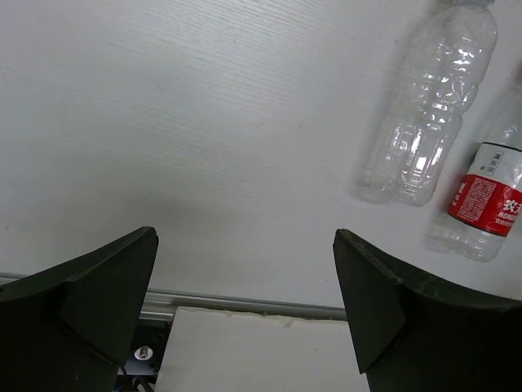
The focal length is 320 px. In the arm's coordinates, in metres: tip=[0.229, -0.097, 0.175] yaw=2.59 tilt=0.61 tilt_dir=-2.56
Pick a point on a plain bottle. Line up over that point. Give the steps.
Plain bottle: pixel (444, 65)
Going straight down, the gripper lands at: (199, 160)
Error right in the picture: about 0.218 m
Error up in the picture: about 0.083 m
Picture right, in the arm's axes = (cos(yaw), sin(yaw)) = (cos(2.59), sin(2.59)) = (-0.852, 0.524)
Picture up, in the arm's axes = (-sin(yaw), cos(yaw)) = (-0.524, -0.852)
Move = error right * picture right + error up * picture up = 0.218 * (-0.852, 0.524) + 0.083 * (-0.524, -0.852) = (-0.229, 0.044) m
Goal = tip + move = (0.229, -0.097) + (-0.229, 0.044) = (0.000, -0.053) m
Distance to move = sqrt((-0.229)^2 + 0.044^2) = 0.233 m
Already lined up (within 0.02 m)? 0.233 >= 0.02, so no
